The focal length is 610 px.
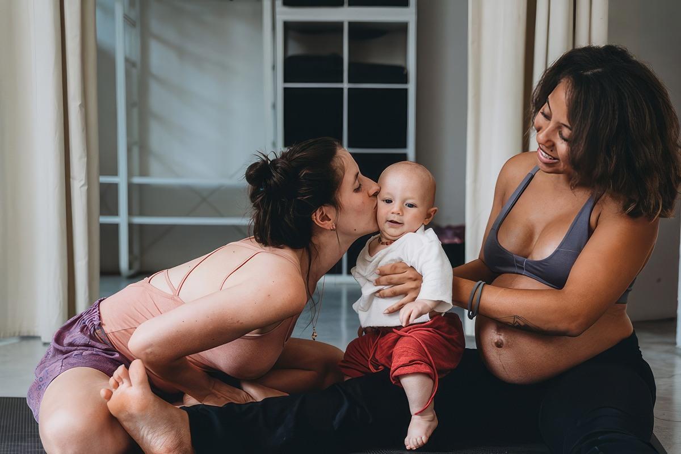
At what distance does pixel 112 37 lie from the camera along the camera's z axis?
4938 millimetres

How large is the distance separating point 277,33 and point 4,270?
8.05ft

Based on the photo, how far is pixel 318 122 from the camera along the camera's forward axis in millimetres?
4402

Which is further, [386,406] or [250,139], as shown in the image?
[250,139]

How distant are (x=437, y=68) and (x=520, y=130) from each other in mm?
2165

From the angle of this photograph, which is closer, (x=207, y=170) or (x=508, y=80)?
(x=508, y=80)

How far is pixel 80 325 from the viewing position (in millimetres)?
1621

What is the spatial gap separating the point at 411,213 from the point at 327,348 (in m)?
0.59

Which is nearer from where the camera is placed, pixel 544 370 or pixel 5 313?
pixel 544 370

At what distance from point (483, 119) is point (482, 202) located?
0.39 meters

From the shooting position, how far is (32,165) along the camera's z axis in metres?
2.87

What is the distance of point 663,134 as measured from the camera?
54.7 inches

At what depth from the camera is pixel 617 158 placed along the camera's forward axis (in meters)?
1.38

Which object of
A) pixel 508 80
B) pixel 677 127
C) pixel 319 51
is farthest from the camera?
pixel 319 51

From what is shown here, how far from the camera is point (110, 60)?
4965 millimetres

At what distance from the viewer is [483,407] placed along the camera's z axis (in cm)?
161

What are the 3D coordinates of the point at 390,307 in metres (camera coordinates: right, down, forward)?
(0.13, 0.21, 1.58)

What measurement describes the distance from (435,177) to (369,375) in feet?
11.0

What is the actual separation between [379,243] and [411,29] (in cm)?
300

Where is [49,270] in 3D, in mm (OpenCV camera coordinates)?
(-1337, 202, 2795)

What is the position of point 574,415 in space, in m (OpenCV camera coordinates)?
(0.53, 0.42, 1.37)

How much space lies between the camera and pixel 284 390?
71.2 inches

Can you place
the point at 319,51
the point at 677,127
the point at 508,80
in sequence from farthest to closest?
the point at 319,51 > the point at 508,80 > the point at 677,127
